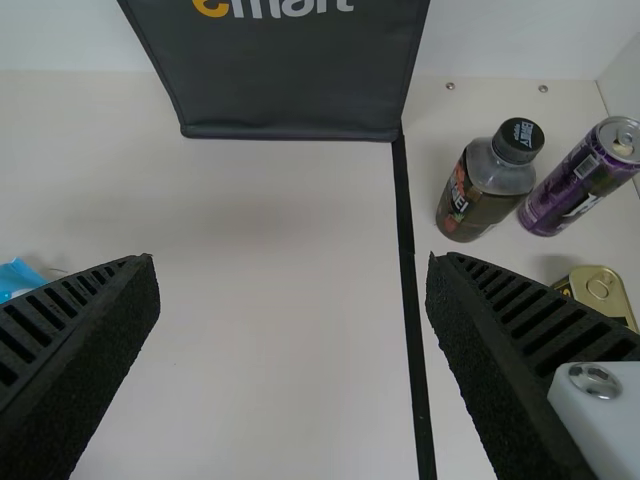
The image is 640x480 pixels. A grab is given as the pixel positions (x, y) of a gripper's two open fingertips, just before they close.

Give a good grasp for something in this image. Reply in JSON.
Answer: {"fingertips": [[478, 135], [538, 157]]}

